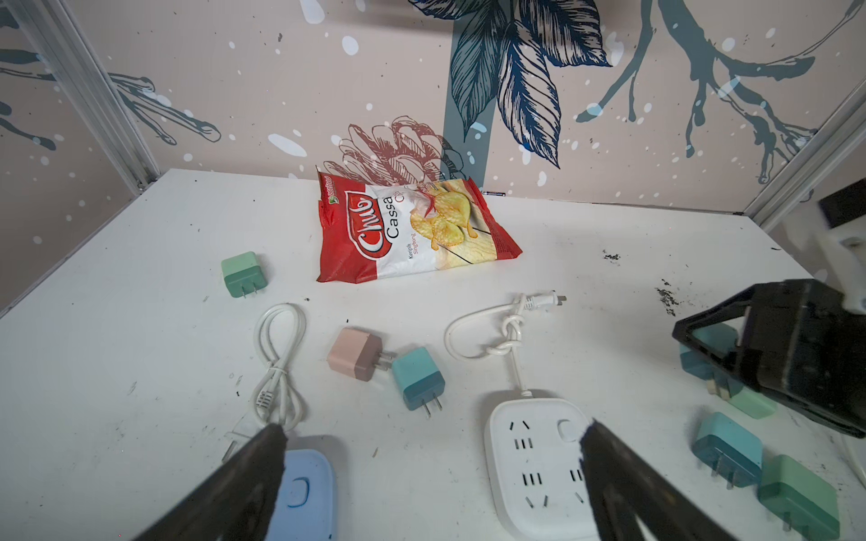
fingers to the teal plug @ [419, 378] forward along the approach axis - 16.2 cm
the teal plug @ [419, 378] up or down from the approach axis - down
